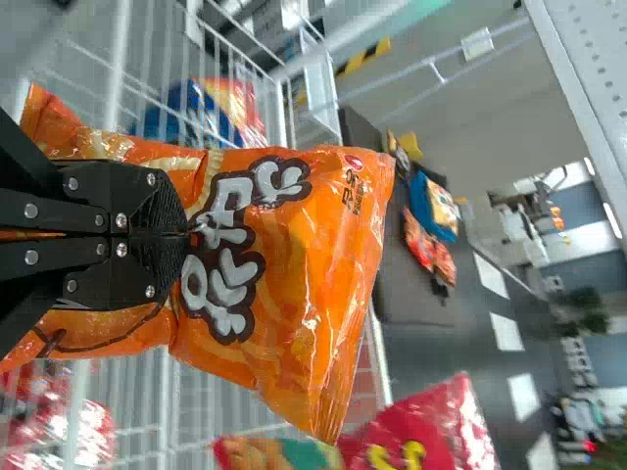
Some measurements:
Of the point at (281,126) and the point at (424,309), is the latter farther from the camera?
yes
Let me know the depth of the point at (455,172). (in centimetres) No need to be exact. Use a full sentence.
The image puts the point at (455,172) at a depth of 198 centimetres.
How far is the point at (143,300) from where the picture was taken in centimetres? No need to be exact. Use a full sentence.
The image puts the point at (143,300) at a depth of 14 centimetres.
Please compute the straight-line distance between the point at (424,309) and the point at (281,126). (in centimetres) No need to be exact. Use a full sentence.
Measured point to point, the point at (424,309) and the point at (281,126) are 97 centimetres apart.
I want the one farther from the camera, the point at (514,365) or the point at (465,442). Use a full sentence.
Comparing the point at (514,365) with the point at (465,442), the object at greater depth is the point at (514,365).
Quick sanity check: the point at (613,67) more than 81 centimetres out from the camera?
no
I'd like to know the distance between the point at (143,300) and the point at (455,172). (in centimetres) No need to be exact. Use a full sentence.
The estimated distance from the point at (455,172) to the point at (143,300) is 202 centimetres.
